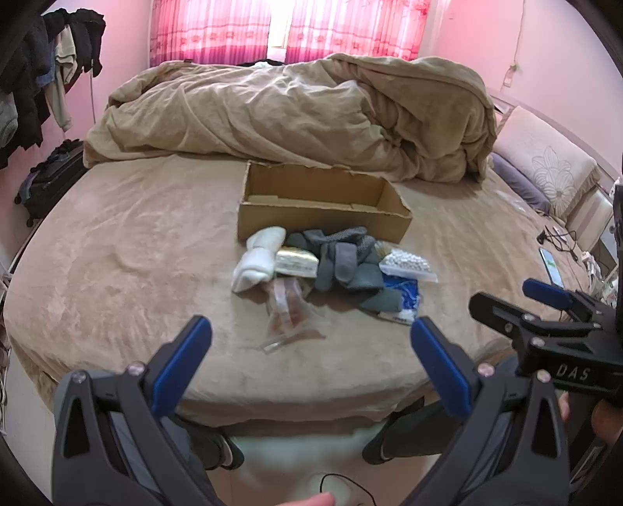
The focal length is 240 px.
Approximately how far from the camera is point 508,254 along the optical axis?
1.482ft

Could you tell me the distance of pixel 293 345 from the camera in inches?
10.02

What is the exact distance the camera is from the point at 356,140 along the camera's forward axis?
19.62 inches

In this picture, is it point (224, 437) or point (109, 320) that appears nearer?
point (109, 320)

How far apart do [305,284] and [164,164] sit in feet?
1.572

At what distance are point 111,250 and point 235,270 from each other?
0.737ft

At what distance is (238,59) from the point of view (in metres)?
1.876

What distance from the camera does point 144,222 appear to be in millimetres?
332

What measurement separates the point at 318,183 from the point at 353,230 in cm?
14.4

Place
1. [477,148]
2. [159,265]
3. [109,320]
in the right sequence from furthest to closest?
[477,148], [159,265], [109,320]

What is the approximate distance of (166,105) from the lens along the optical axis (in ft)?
1.406

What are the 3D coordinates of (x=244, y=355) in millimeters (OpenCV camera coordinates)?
(-72, 111, 237)

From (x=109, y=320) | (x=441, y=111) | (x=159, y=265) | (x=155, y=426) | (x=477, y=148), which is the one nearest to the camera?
(x=155, y=426)

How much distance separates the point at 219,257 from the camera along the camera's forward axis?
0.312 meters

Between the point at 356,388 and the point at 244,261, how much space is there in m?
0.199

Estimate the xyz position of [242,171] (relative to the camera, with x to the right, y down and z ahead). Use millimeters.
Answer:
(-152, -178, 489)

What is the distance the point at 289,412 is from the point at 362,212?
279mm

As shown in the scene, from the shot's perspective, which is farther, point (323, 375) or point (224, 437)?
point (224, 437)

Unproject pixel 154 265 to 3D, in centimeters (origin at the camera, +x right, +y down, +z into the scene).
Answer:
(-21.8, 1.8, 28.1)

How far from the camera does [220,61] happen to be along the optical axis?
1.833 metres

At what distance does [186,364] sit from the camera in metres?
0.083

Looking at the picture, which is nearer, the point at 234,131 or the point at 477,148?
the point at 234,131

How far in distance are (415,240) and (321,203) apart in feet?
0.614
